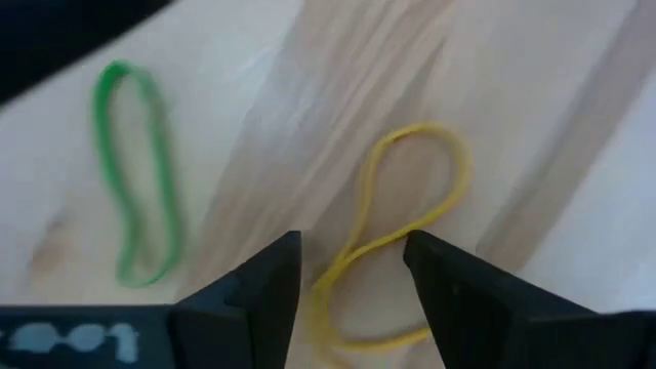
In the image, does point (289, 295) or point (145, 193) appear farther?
point (145, 193)

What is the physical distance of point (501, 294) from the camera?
6.5cm

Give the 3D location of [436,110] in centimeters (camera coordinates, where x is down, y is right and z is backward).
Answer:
(-2.3, 3.1, -9.8)

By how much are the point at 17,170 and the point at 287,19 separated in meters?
0.10

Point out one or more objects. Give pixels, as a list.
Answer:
- yellow rubber band (395, 231)
- green rubber band (138, 174)

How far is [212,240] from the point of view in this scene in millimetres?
107

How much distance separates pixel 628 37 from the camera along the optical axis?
0.301ft

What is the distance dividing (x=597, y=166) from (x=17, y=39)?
0.19 metres

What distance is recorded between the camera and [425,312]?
96 mm

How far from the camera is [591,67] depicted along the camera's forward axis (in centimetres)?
9.3

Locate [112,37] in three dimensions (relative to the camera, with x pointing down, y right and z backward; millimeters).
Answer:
(-49, -70, -106)

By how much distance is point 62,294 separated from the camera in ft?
0.37

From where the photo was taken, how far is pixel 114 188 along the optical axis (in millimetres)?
109

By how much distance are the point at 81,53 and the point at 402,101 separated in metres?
0.10

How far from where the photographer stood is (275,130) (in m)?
0.10

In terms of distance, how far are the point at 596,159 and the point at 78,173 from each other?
0.16 meters

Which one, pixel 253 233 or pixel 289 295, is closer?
pixel 289 295
